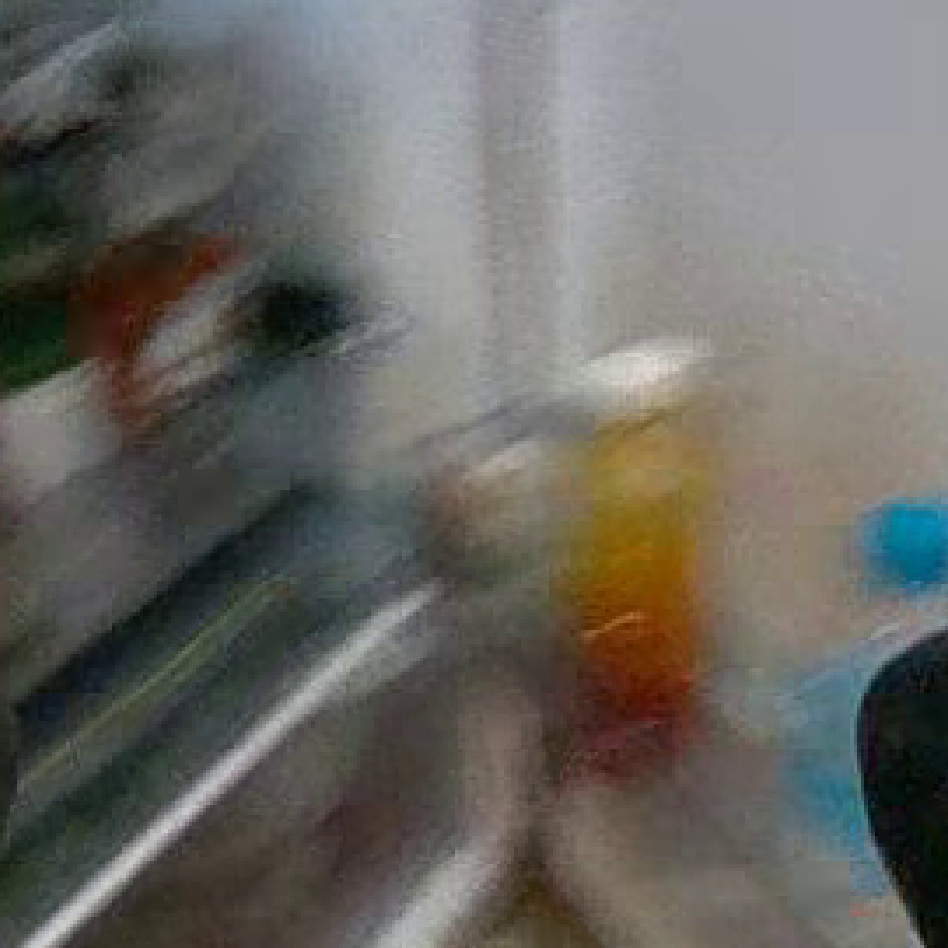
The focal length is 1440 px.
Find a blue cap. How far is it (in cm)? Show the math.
Location: (918, 547)
Endpoints: (927, 498), (927, 589)
Apparent size = 589 - 498 = 91 px
Real size: about 2.5 cm
Distance from the camera = focal length * real size / apparent size = 1440 * 2.5 / 91 = 39.6 cm
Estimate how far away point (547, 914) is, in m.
1.044
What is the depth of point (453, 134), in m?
0.742
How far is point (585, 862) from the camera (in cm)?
104.1
